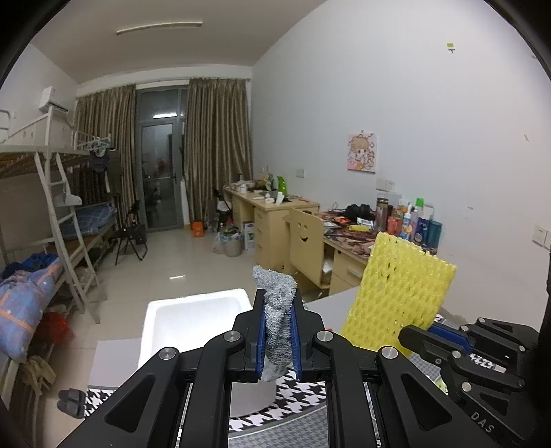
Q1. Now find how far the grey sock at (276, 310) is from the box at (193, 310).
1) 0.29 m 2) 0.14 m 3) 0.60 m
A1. 1) 0.29 m

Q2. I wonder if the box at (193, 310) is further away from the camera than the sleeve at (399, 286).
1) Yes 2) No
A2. 1) Yes

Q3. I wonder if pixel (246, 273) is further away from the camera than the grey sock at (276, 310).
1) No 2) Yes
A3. 2) Yes

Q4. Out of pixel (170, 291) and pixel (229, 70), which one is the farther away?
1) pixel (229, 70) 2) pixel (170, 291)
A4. 1) pixel (229, 70)

